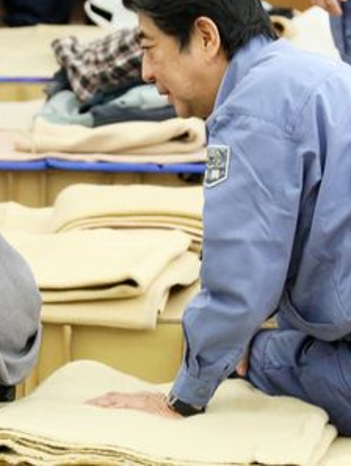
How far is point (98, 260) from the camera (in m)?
4.215
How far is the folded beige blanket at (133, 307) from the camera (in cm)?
404.5
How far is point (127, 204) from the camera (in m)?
4.769
